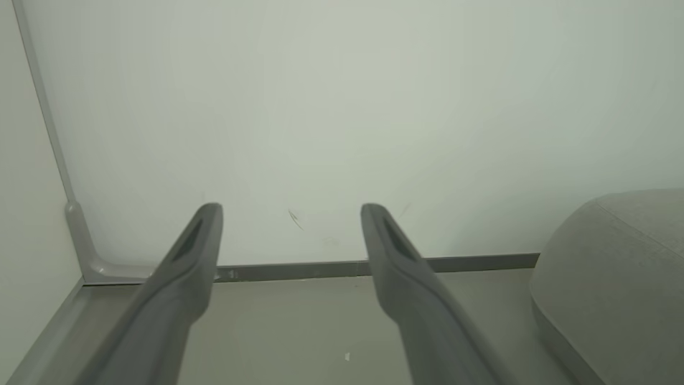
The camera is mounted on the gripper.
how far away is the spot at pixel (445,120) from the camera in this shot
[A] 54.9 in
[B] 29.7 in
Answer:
[B]
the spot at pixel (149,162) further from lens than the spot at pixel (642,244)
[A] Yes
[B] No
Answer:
[A]
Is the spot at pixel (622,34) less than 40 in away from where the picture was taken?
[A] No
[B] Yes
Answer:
[B]
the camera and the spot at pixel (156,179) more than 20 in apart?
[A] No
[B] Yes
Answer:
[B]
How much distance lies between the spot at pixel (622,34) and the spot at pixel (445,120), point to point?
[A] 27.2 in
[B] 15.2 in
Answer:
[B]
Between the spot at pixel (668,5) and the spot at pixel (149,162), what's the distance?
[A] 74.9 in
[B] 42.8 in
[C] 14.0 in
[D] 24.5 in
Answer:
[B]
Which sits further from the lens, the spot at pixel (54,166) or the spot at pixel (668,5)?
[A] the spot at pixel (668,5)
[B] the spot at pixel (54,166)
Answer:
[A]
